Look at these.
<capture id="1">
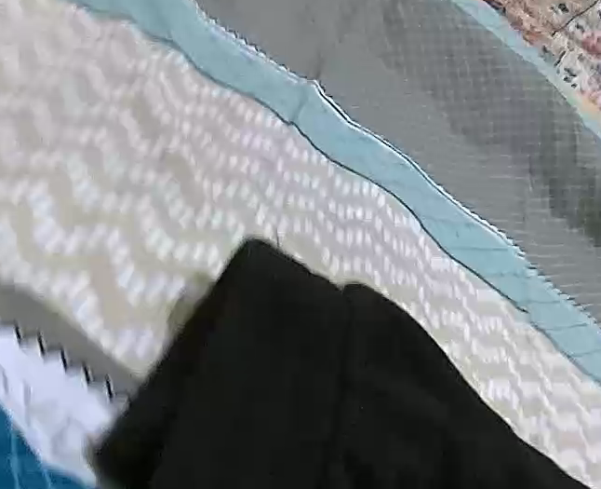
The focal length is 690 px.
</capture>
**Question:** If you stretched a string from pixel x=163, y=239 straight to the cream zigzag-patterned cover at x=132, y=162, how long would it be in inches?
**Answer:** The cream zigzag-patterned cover at x=132, y=162 lies at a distance from pixel x=163, y=239 of about 2.2 inches.

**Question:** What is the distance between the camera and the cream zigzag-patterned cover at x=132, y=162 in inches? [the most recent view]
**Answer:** The estimated depth of the cream zigzag-patterned cover at x=132, y=162 from the camera is 13.5 inches.

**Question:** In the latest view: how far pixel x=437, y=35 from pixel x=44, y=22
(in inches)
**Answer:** A straight line from pixel x=437, y=35 to pixel x=44, y=22 would be 15.6 inches long.

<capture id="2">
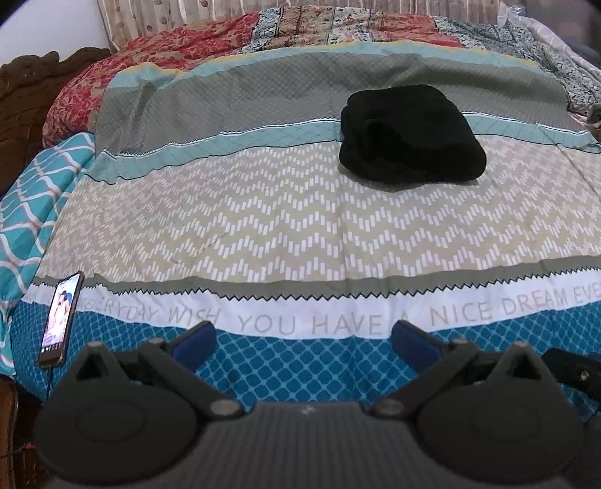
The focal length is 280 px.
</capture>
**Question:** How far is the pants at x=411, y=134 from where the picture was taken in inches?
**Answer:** Along the camera's viewing axis, the pants at x=411, y=134 are 12.2 inches out.

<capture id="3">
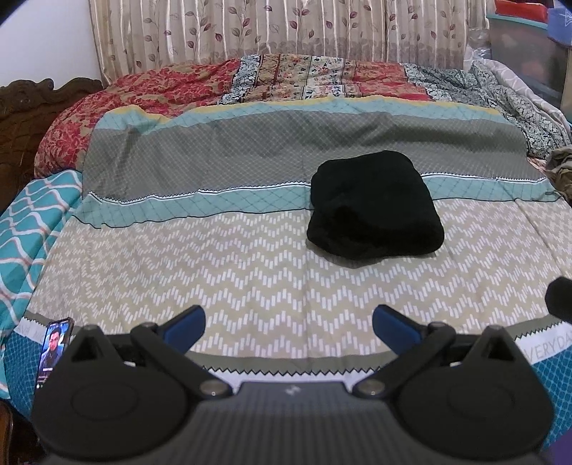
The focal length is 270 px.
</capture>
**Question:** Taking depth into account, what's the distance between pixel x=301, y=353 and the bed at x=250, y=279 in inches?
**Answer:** The 3D distance between pixel x=301, y=353 and the bed at x=250, y=279 comes to 5.1 inches.

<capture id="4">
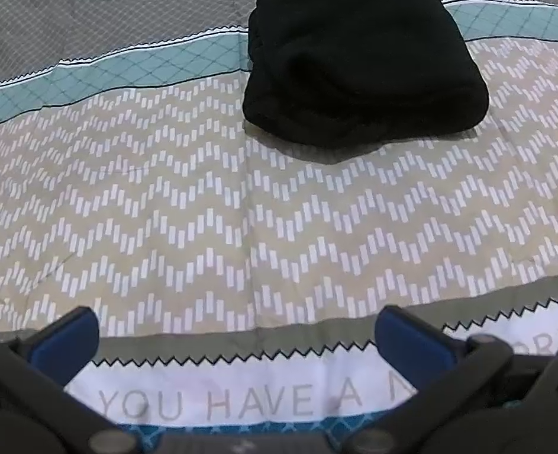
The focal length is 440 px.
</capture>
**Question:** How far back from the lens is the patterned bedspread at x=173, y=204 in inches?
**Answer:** The camera depth at the patterned bedspread at x=173, y=204 is 13.0 inches.

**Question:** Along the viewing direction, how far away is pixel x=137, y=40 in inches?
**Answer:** From the look of it, pixel x=137, y=40 is 19.1 inches from the camera.

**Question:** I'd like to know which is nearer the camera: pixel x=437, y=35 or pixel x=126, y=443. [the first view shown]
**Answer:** Of pixel x=437, y=35 and pixel x=126, y=443, the one in front from the camera's view is pixel x=126, y=443.

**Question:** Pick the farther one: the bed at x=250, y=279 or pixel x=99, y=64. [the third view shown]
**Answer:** As for the bed at x=250, y=279 and pixel x=99, y=64, the farther away is pixel x=99, y=64.

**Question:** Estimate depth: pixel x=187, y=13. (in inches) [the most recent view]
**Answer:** The depth of pixel x=187, y=13 is 19.9 inches.

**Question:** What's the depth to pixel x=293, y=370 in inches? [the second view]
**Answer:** Pixel x=293, y=370 appears at a camera distance of 8.6 inches.

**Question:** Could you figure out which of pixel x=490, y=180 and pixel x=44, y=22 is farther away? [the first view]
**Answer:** Of pixel x=490, y=180 and pixel x=44, y=22, the one sitting further away is pixel x=490, y=180.

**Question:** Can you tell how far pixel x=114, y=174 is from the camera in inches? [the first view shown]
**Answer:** Pixel x=114, y=174 is at a depth of 12.9 inches.

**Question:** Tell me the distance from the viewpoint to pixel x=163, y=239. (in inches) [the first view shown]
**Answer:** The estimated depth of pixel x=163, y=239 from the camera is 12.4 inches.

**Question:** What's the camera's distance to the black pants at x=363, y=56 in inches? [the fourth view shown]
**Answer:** The range from the camera to the black pants at x=363, y=56 is 12.6 inches.

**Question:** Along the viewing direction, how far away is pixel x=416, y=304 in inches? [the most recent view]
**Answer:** From the look of it, pixel x=416, y=304 is 10.4 inches from the camera.

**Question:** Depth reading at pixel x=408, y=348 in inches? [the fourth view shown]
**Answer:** From the look of it, pixel x=408, y=348 is 5.0 inches from the camera.

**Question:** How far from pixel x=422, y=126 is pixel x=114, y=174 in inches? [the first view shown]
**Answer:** As the crow flies, pixel x=114, y=174 to pixel x=422, y=126 is 14.2 inches.

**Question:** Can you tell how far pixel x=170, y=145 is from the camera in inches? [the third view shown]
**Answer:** The distance between the lens and pixel x=170, y=145 is 24.6 inches.

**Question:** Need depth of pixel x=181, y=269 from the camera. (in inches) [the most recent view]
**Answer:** The camera sees pixel x=181, y=269 at a depth of 11.7 inches.

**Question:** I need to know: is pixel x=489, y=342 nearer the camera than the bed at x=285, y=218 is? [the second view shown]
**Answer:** yes

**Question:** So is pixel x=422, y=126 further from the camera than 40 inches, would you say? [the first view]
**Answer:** no

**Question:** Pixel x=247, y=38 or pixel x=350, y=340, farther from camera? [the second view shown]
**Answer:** Comparing pixel x=247, y=38 with pixel x=350, y=340, the object at greater depth is pixel x=247, y=38.

